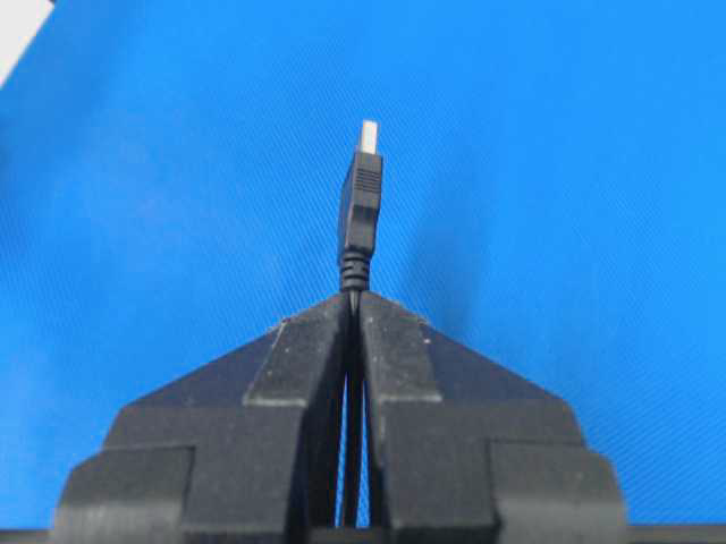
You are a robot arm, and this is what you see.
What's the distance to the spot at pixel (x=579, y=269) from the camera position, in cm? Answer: ~21.1 cm.
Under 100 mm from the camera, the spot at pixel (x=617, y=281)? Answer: No.
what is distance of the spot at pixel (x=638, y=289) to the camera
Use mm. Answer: ~207 mm.
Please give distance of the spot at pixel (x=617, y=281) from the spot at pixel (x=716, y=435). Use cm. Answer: ~4.8 cm.
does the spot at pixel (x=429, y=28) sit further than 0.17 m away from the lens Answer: Yes.
